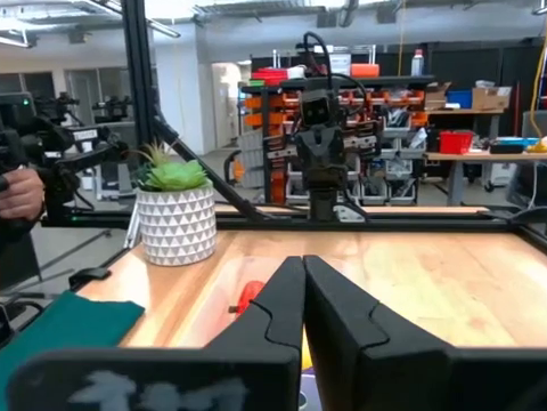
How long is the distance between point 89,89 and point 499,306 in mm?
5484

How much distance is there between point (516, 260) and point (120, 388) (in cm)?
71.1

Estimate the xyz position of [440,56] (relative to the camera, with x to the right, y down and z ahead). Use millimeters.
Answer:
(1810, -1615, 4027)

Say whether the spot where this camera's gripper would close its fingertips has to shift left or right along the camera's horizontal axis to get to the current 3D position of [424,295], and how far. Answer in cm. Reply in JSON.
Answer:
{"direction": "right", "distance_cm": 20.0}

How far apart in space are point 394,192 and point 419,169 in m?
0.219

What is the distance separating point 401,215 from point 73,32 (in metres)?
5.422

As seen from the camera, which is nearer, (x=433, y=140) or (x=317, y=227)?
(x=317, y=227)

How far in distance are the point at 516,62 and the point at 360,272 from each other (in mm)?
4358

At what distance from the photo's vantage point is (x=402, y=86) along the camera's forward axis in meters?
2.302

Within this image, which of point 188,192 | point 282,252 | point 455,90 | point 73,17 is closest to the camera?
point 188,192

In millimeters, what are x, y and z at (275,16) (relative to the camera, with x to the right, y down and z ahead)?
(20, -2579, 5034)

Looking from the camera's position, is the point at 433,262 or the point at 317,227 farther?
the point at 317,227

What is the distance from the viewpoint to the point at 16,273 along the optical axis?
7.672ft

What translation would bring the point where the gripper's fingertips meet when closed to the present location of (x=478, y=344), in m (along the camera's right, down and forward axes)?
(0.216, 0.133, 0.296)

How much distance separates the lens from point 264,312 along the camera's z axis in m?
0.069

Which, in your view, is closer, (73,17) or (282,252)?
(282,252)

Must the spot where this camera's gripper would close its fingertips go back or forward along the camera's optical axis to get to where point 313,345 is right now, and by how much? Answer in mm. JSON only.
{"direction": "back", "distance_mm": 23}

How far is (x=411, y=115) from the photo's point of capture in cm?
227.7

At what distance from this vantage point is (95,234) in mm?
3305

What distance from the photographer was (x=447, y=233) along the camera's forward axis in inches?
29.26

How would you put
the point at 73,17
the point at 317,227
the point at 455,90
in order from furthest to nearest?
the point at 73,17 > the point at 455,90 > the point at 317,227

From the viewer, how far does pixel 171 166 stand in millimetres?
613

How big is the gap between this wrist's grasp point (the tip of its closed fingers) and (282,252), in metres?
0.560

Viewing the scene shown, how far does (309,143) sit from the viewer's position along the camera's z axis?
1.870 ft

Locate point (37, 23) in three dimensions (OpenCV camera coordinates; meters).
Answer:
(-3.130, -2.405, 4.767)

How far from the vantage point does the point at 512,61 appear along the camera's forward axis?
3.871 m

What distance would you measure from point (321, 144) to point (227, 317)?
0.285m
